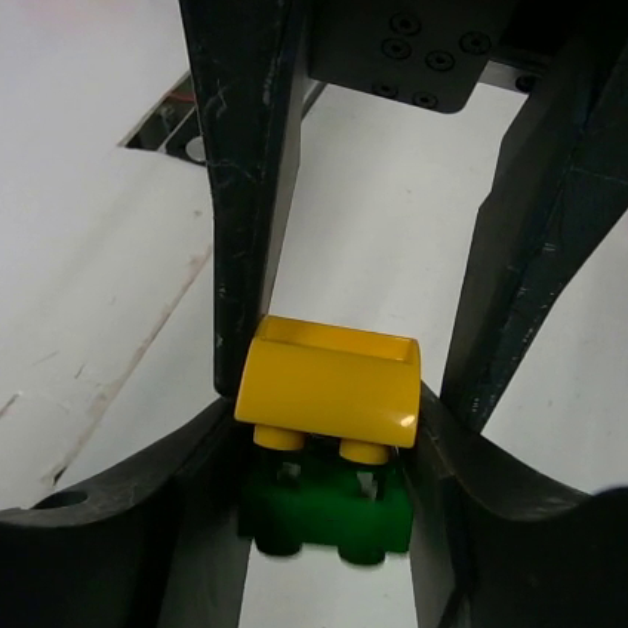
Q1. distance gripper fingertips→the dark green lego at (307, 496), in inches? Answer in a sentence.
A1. From the end effector fingertips to the dark green lego at (307, 496) it is 1.7in.

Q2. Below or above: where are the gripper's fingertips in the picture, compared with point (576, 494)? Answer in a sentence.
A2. In the picture, the gripper's fingertips are above point (576, 494).

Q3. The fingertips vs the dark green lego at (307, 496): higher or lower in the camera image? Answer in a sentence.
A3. The fingertips are higher in the camera image.

